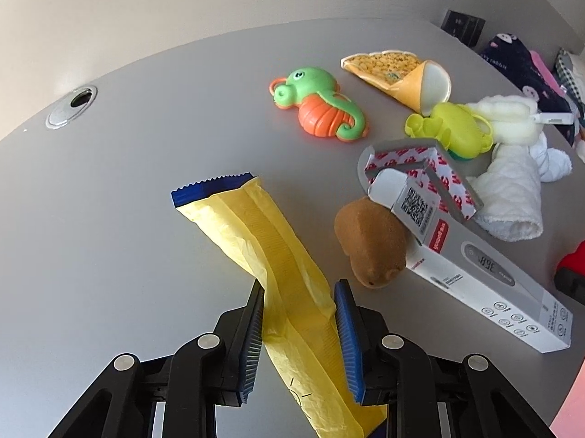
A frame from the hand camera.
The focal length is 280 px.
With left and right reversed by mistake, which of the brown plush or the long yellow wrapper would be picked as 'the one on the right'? the long yellow wrapper
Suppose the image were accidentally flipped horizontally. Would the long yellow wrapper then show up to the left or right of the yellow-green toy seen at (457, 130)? right
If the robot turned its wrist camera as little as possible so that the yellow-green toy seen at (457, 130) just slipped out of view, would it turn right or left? left
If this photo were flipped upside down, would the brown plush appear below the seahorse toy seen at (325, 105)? no
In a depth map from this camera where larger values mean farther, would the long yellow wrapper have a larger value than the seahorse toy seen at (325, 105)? no
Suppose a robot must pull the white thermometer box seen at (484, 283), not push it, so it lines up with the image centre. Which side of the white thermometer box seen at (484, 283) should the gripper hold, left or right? left
